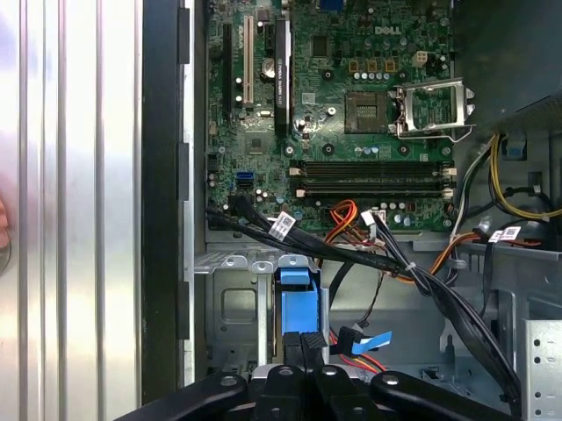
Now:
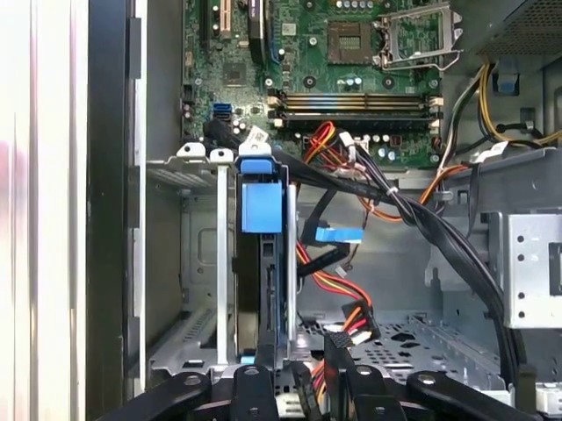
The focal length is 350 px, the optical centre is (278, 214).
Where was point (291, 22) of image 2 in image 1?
[310, 91]
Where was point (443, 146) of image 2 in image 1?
[456, 212]
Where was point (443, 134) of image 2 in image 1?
[455, 200]
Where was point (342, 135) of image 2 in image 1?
[363, 214]
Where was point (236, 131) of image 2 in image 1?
[259, 199]
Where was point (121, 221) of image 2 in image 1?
[173, 334]
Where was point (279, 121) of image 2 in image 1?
[301, 192]
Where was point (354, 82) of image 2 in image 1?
[371, 150]
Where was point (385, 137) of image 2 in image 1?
[400, 204]
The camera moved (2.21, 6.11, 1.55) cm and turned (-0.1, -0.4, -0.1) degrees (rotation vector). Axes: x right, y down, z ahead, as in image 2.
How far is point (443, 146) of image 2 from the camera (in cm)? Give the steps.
Match in image 1: (456, 212)
Lens distortion: small
Corrected for the turn = (456, 212) rotated by (0.1, 0.4, 0.1) degrees = (459, 212)
Shift in y = 212 - 146 = 66 px
Pixels from centre = 212 - 214 = -2 px
Depth = (focal length * move down - pixels from centre * move ahead) / shift = (350 * 6.11 - (-2) * 1.55) / 66 = (2138.5 - (-3.1)) / 66 = 2141.6 / 66 = 32.4 cm
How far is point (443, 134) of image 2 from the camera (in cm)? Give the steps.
Match in image 1: (455, 200)
Lens distortion: small
Corrected for the turn = (455, 200) rotated by (0.1, 0.4, 0.1) degrees = (458, 200)
Shift in y = 200 - 134 = 66 px
Pixels from centre = 200 - 214 = -14 px
Depth = (focal length * move down - pixels from centre * move ahead) / shift = (350 * 6.11 - (-14) * 1.55) / 66 = (2138.5 - (-21.7)) / 66 = 2160.2 / 66 = 32.7 cm
